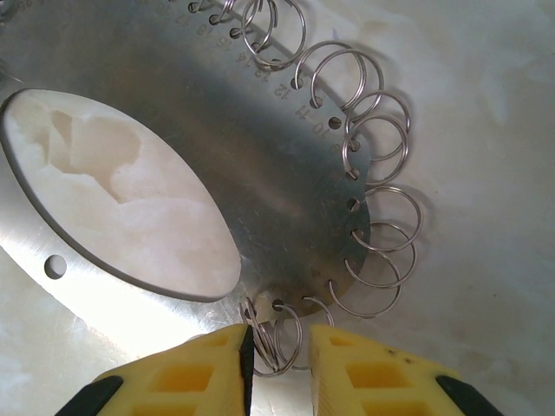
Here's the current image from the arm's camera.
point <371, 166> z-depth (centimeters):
11.6
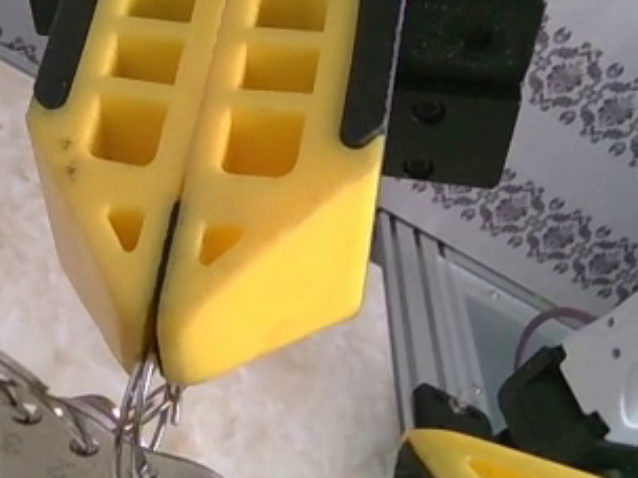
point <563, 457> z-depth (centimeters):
51.9
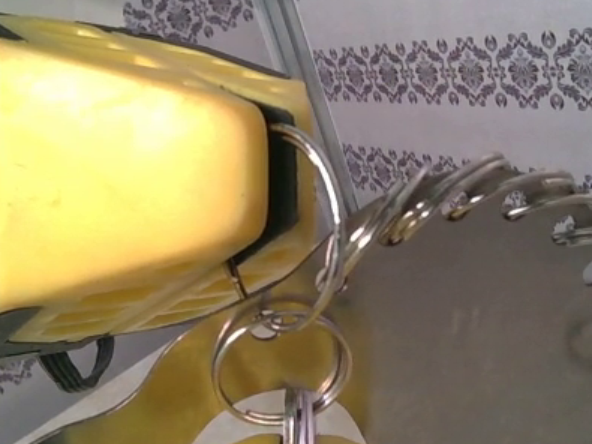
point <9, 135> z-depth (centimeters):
7.0
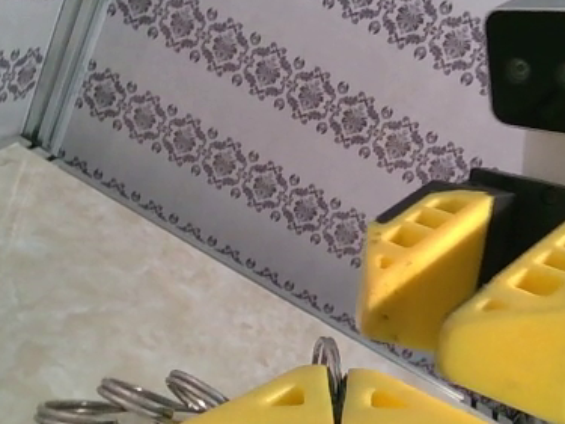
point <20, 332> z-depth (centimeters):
50.1
